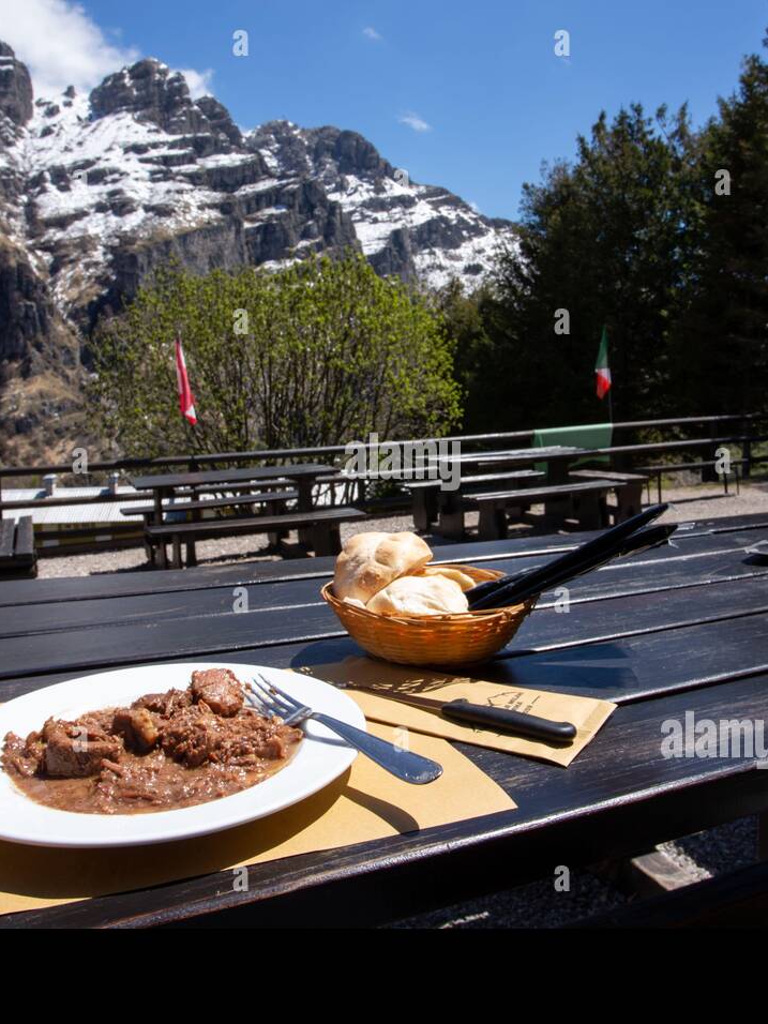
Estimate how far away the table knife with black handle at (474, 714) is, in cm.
111.4
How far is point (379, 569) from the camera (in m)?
1.462
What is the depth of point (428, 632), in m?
1.322
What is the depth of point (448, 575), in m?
1.509
